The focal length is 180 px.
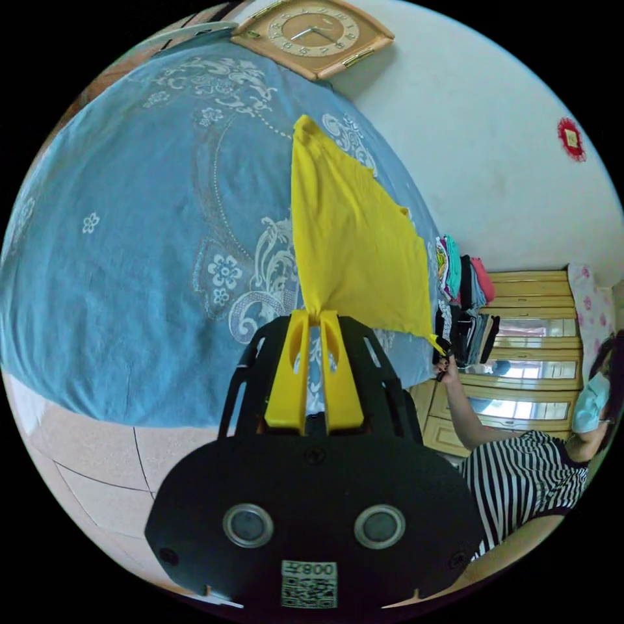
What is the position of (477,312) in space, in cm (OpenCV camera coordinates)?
(185.6, -5.1, 158.1)

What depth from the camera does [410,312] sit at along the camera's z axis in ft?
2.727

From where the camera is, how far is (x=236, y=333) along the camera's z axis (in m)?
0.292

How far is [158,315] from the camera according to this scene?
203 mm

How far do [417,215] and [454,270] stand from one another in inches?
27.29

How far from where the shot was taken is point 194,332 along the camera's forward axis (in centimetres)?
24.1

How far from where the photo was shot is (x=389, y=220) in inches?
27.36

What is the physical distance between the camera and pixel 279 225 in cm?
34.8

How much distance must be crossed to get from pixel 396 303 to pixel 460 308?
5.277 feet

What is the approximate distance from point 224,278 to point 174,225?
0.123m

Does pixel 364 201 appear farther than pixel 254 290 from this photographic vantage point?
Yes

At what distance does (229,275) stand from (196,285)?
0.190ft

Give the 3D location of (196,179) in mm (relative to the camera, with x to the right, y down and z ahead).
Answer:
(-209, -245, 226)

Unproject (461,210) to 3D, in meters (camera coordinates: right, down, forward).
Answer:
(1.370, -1.001, 1.191)

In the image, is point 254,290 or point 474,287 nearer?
point 254,290

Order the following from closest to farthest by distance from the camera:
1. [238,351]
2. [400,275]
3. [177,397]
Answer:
[177,397], [238,351], [400,275]

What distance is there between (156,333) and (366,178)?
798mm

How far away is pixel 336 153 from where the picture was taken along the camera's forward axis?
451mm

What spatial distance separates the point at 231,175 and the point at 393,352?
0.793 m

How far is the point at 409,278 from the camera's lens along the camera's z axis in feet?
2.681

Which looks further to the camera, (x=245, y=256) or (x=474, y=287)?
(x=474, y=287)

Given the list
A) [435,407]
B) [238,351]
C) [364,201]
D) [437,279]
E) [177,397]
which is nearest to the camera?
[177,397]

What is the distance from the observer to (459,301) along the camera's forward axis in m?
1.651
